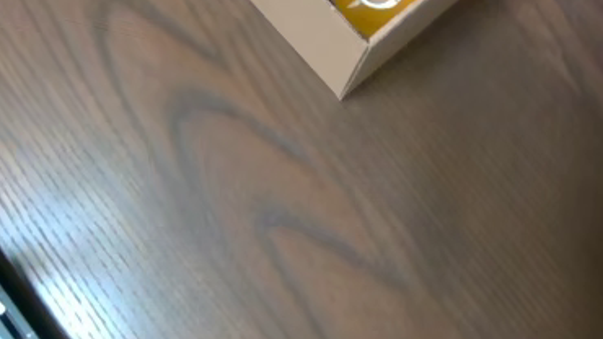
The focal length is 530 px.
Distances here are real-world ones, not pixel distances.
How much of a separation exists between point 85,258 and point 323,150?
178 millimetres

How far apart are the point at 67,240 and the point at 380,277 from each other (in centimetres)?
21.4

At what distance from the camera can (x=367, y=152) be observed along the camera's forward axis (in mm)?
371

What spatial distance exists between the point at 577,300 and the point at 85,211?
13.30 inches

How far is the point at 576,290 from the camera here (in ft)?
1.21

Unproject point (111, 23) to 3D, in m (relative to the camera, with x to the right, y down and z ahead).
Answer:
(-0.135, -0.103, 0.370)

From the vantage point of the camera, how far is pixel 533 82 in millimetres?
388

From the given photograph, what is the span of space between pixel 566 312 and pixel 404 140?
156 millimetres

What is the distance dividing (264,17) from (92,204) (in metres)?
0.18

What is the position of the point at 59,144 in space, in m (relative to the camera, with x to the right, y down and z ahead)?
(-0.168, -0.018, 0.355)

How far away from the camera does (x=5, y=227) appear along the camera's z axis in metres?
0.34

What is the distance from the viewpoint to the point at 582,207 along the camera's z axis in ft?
1.24

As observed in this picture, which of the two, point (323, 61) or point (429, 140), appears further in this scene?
point (429, 140)

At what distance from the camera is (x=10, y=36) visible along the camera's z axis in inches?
14.28

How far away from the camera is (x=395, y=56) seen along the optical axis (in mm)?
382

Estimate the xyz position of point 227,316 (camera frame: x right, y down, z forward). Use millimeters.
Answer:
(-50, 99, 347)

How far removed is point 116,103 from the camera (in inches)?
14.25

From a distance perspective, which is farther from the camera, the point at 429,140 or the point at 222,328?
the point at 429,140

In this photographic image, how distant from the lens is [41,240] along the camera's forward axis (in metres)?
0.34

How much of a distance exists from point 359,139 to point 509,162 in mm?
103

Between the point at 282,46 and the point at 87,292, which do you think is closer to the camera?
the point at 87,292
